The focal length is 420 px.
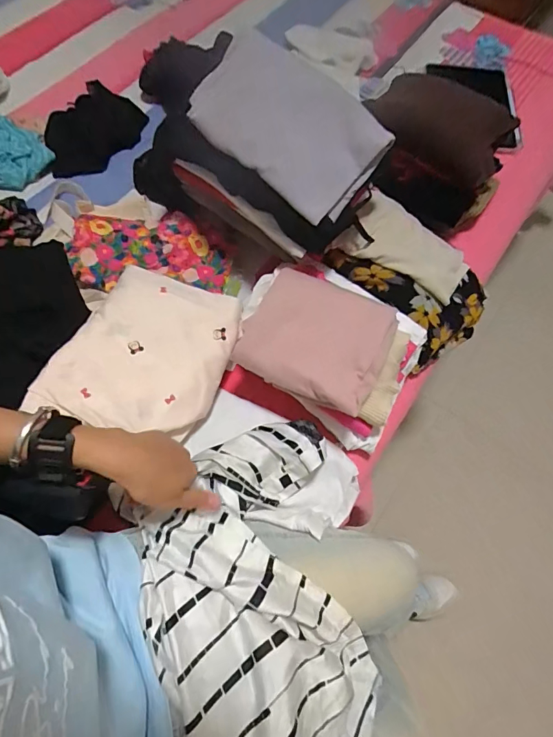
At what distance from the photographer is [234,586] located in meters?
0.421

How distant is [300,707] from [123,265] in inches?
23.27

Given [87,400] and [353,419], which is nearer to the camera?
[87,400]

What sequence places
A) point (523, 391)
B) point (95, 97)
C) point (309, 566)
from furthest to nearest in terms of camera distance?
point (523, 391)
point (95, 97)
point (309, 566)

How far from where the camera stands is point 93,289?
2.070 feet

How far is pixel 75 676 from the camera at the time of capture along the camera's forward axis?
288 mm

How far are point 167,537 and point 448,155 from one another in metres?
0.669

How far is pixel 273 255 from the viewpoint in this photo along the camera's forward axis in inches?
26.14

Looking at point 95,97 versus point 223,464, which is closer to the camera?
point 223,464

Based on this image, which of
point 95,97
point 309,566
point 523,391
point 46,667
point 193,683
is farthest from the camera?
point 523,391

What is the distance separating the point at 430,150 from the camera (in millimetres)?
632

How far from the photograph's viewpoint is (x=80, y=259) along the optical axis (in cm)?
61.8

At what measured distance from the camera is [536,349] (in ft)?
4.306

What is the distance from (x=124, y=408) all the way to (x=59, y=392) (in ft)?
0.245

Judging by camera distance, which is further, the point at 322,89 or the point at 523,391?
the point at 523,391

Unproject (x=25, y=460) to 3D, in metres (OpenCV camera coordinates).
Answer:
(-0.213, 0.079, 0.353)

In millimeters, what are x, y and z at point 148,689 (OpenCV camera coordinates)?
(-117, 292, 379)

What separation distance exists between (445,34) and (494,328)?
0.803 meters

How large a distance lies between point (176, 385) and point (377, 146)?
1.298ft

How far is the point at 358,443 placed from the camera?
1.925 ft

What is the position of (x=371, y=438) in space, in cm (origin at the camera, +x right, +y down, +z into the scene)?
(13.4, 9.9, 58.4)

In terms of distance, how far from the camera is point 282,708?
0.386 meters

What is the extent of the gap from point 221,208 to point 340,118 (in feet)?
0.759
